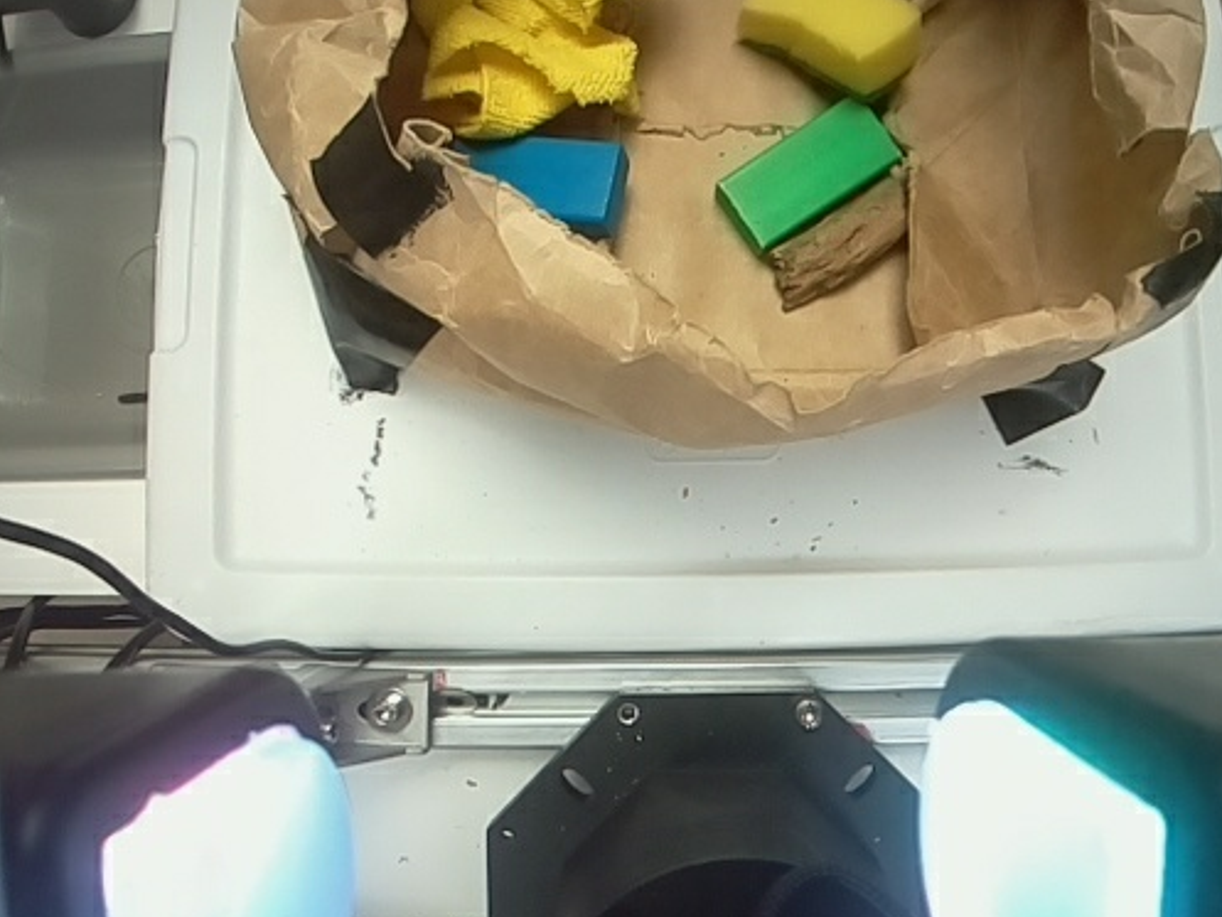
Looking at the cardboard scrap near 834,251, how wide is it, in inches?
approx. 1.0 in
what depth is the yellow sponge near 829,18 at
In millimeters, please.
approx. 268 mm
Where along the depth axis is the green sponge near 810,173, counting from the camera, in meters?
approx. 0.287 m
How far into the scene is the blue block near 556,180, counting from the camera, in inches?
approx. 10.9 in
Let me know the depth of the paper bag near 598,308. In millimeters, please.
approx. 172 mm
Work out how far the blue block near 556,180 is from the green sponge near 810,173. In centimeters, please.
approx. 9.0 cm
